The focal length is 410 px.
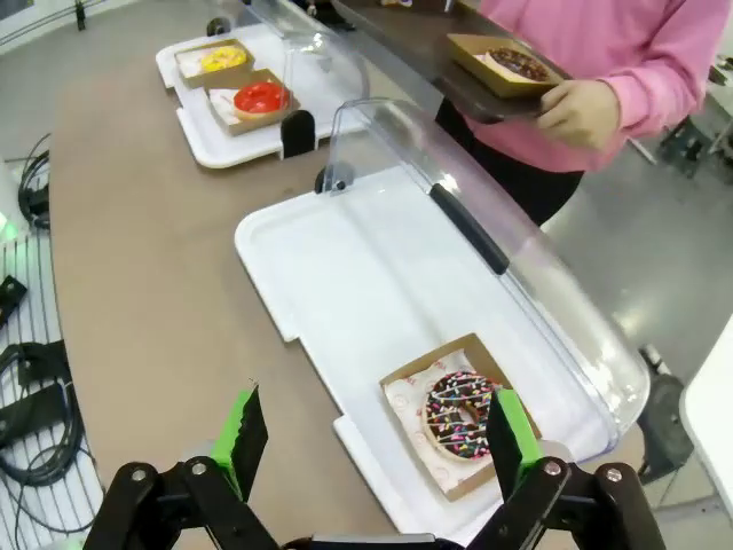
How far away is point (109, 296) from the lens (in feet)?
1.488

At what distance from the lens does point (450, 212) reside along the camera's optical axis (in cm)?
32.9

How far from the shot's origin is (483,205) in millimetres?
347

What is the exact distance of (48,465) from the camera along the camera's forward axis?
437 mm

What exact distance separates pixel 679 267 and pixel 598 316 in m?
2.350

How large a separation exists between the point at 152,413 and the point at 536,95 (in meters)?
0.618

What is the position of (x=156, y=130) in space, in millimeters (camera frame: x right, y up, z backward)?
(-365, 269, -617)

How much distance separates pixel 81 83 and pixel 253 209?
0.595 meters

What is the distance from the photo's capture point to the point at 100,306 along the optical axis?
0.444 metres

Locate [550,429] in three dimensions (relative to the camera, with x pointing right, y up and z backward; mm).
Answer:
(217, -170, -439)

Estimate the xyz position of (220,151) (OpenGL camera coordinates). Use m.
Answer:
(-0.227, 0.207, -0.592)

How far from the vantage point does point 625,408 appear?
0.920 ft

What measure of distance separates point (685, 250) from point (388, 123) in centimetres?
260.2

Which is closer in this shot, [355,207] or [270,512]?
[270,512]

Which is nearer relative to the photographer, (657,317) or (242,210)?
(242,210)

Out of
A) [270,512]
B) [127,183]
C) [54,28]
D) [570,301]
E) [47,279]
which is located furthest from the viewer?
[54,28]

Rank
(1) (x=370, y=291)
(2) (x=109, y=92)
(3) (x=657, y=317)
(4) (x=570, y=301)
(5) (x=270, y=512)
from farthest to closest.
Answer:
(3) (x=657, y=317), (2) (x=109, y=92), (1) (x=370, y=291), (5) (x=270, y=512), (4) (x=570, y=301)

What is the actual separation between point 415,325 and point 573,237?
69.72 inches

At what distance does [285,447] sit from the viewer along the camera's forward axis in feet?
1.310

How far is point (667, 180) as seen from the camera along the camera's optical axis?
2.455 metres

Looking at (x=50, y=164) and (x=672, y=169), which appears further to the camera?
(x=672, y=169)

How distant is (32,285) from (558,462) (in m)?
0.828

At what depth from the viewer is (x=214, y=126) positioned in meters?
0.624
